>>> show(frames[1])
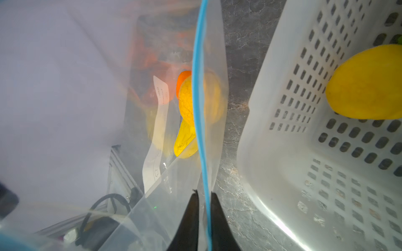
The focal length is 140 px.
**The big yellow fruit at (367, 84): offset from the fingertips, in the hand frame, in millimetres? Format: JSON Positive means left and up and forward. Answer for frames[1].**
{"left_mm": -120, "up_mm": 63, "forward_mm": 39}

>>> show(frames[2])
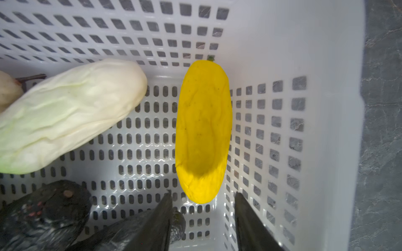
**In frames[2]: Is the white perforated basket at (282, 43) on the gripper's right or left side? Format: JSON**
{"estimate": "right"}

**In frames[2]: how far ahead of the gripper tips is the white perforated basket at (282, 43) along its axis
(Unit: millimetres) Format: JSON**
{"estimate_mm": 21}

